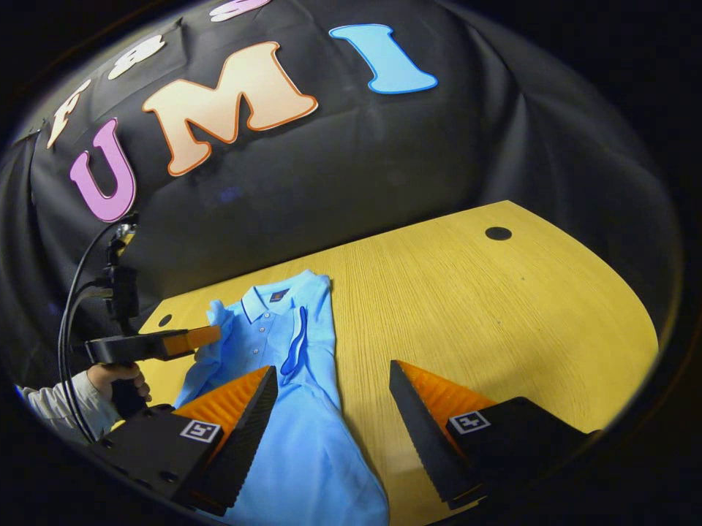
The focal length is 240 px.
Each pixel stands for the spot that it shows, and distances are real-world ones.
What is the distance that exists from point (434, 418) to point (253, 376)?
10.6 cm

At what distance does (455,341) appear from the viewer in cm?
25.5

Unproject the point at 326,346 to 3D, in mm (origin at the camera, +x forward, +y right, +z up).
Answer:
(295, -31, -128)

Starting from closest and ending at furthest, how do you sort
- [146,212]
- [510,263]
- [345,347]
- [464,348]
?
[464,348] < [345,347] < [510,263] < [146,212]

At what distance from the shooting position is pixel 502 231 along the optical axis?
1.373ft

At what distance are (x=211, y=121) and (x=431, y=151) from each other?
1.569 feet

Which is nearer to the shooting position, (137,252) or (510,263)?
(510,263)

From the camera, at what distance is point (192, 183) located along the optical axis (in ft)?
1.311

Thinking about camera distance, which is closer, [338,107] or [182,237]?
[338,107]

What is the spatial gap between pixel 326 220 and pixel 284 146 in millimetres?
206

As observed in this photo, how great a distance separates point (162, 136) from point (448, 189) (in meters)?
0.682

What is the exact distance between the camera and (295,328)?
33.4 centimetres

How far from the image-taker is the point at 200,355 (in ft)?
0.896

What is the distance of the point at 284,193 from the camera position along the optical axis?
458 mm

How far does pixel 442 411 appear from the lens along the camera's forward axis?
0.267ft

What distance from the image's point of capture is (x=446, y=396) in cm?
9.4

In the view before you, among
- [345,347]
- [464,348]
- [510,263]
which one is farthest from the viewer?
[510,263]

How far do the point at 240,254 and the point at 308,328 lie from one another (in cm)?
31.3

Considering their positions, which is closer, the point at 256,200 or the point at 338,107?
the point at 338,107

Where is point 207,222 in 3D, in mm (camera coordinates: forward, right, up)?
(461, -330, 110)

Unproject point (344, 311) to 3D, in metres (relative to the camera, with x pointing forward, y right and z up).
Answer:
(0.360, -0.010, -0.087)

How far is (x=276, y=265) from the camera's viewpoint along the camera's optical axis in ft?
1.832

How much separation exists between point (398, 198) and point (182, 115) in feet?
1.769
